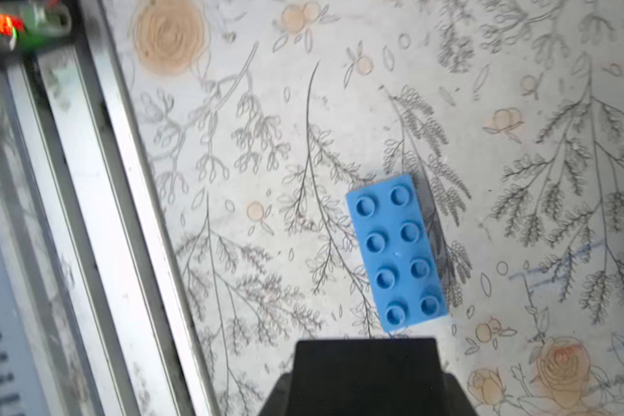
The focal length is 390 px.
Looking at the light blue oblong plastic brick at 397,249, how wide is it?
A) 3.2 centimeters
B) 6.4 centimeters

A) 3.2 centimeters

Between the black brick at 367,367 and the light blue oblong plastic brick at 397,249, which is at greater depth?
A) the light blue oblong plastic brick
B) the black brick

A) the light blue oblong plastic brick

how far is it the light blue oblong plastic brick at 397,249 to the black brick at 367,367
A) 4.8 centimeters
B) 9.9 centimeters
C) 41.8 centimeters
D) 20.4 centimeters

B) 9.9 centimeters

